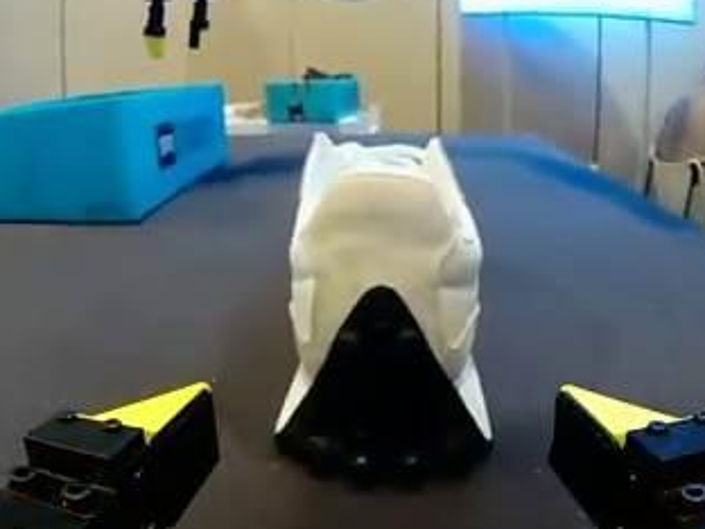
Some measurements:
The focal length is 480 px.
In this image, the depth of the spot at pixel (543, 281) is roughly 351 mm.
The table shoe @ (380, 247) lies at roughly 161 mm from the camera.
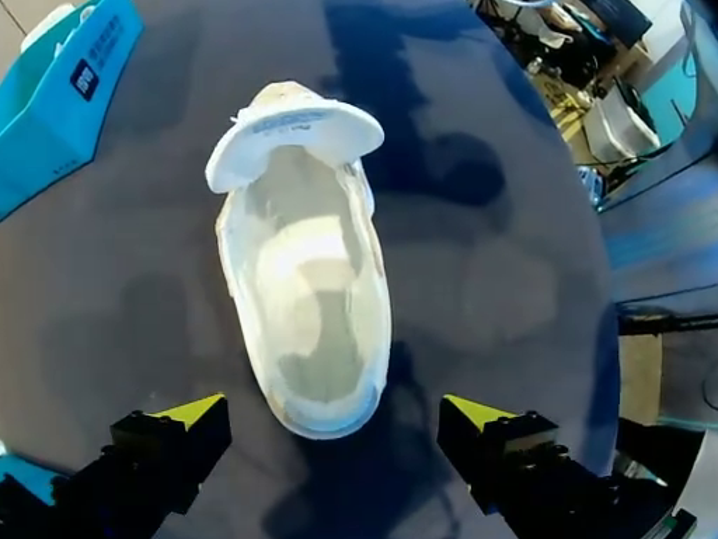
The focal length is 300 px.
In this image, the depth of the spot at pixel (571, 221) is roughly 295 mm.
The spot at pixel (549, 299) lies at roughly 270 mm from the camera.
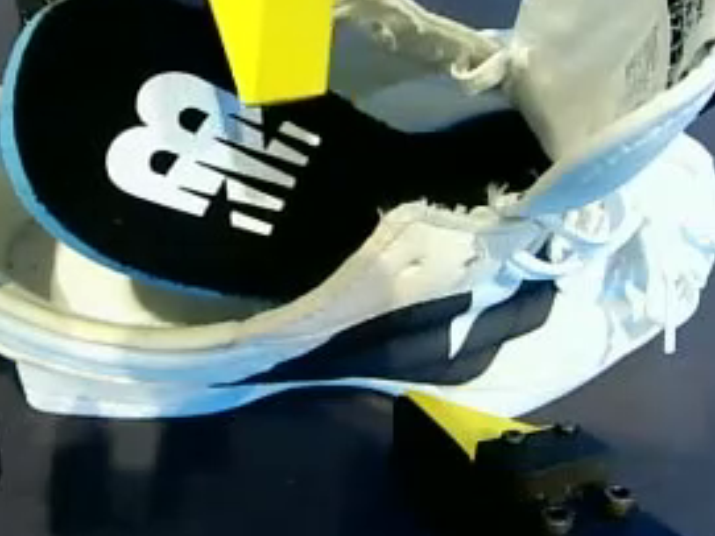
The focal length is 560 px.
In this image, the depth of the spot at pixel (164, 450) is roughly 180 mm.
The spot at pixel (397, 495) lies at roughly 191 mm from the camera.
